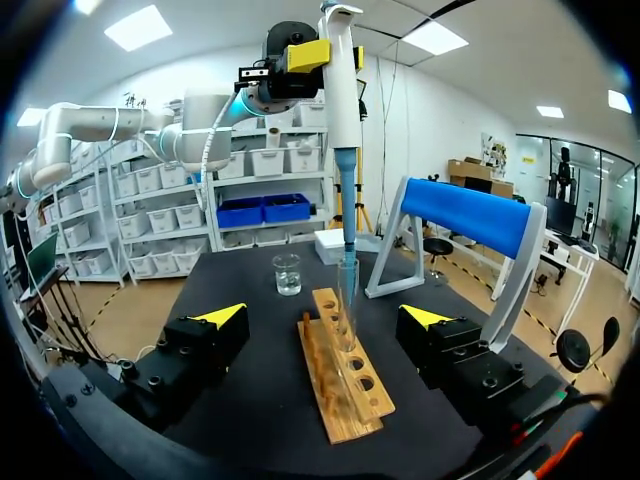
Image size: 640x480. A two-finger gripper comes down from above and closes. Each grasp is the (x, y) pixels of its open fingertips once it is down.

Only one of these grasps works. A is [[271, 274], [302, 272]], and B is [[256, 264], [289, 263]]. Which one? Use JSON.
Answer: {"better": "A", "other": "finger_hits_object"}

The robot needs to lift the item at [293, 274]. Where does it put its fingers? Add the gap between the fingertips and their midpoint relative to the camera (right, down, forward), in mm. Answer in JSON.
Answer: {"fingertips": [[270, 272], [304, 269]], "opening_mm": 81, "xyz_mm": [-87, 86, 486]}

